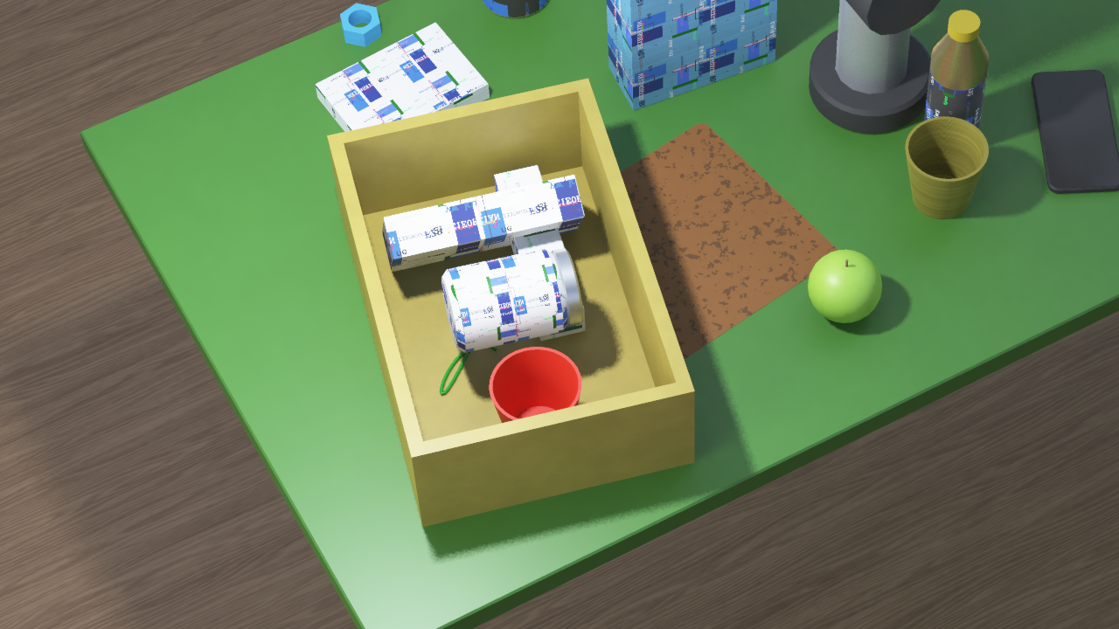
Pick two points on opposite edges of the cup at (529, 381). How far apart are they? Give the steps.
Real span ≈ 8.4 cm
Edge pixels: (489, 391), (578, 370)
Span in pixels = sqrt((578 - 489)^2 + (391 - 370)^2) = 91 px
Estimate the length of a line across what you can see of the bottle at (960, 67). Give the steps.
Real span ≈ 5.5 cm
Edge pixels: (930, 64), (987, 71)
Span in pixels = sqrt((987 - 930)^2 + (71 - 64)^2) = 57 px
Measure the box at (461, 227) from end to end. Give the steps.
Real span ≈ 19.2 cm
Edge pixels: (385, 245), (581, 201)
Span in pixels = sqrt((581 - 385)^2 + (245 - 201)^2) = 201 px
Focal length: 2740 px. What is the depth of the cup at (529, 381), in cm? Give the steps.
Depth = focal length * real span / span in pixels = 2740 * 8.4 / 91 = 252.9 cm
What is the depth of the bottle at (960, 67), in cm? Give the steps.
Depth = focal length * real span / span in pixels = 2740 * 5.5 / 57 = 264.4 cm
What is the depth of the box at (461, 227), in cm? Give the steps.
Depth = focal length * real span / span in pixels = 2740 * 19.2 / 201 = 261.7 cm
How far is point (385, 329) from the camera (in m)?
2.502
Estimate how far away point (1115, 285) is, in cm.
264.4
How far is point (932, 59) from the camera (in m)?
2.661
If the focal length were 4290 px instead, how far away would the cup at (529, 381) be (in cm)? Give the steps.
Depth = focal length * real span / span in pixels = 4290 * 8.4 / 91 = 396.0 cm
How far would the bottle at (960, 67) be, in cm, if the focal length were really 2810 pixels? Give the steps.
Depth = focal length * real span / span in pixels = 2810 * 5.5 / 57 = 271.1 cm
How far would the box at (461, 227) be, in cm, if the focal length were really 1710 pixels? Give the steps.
Depth = focal length * real span / span in pixels = 1710 * 19.2 / 201 = 163.3 cm
